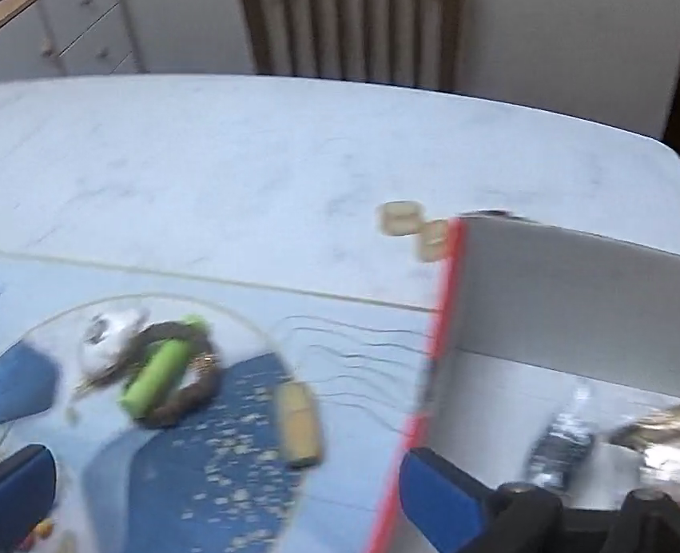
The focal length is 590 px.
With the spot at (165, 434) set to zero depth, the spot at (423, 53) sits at 85.1 cm.
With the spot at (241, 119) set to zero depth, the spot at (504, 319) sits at -23.4 cm.
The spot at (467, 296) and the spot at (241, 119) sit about 33.9 cm from each other.
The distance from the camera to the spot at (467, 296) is 34.5 cm.
